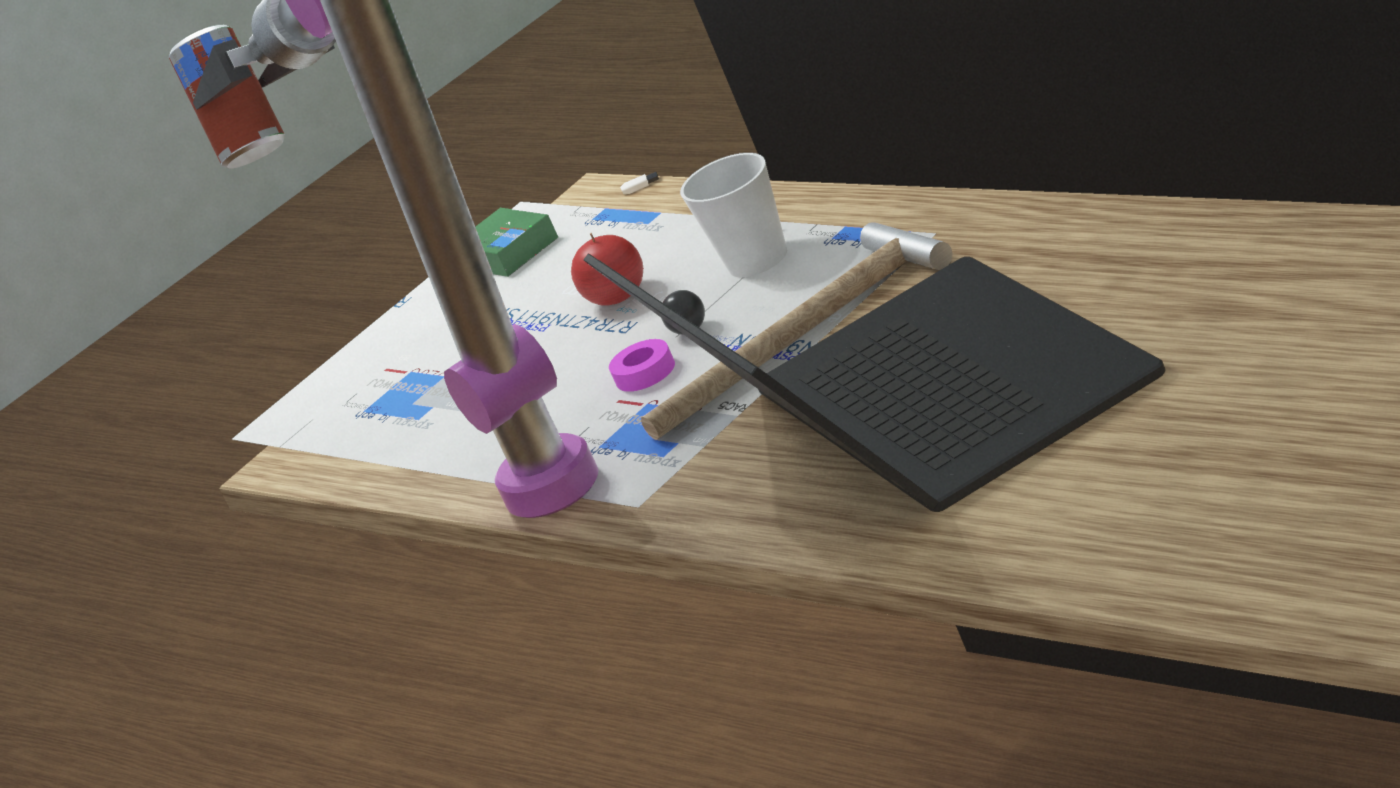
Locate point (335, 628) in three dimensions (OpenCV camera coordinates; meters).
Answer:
(-0.518, 0.333, 4.882)

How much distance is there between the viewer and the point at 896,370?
303.5 centimetres

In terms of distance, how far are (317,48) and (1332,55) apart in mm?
961

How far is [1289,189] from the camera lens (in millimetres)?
3401

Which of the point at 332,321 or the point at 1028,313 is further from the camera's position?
the point at 332,321

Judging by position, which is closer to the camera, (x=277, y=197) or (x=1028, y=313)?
(x=1028, y=313)

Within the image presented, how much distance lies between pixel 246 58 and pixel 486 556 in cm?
186.7

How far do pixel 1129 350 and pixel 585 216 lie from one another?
859mm

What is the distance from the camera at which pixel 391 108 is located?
2.853 m

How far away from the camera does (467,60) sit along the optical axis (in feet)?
21.529

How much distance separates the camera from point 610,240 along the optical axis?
11.059 ft

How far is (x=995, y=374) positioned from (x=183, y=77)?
829mm

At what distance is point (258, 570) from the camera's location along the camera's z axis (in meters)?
5.124

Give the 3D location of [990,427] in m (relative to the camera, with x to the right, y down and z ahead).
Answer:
(0.244, 0.028, 2.888)

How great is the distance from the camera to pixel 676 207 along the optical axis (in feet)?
11.607

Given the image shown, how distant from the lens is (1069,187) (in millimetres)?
3603

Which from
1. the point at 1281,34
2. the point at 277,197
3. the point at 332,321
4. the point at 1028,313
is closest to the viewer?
the point at 1028,313
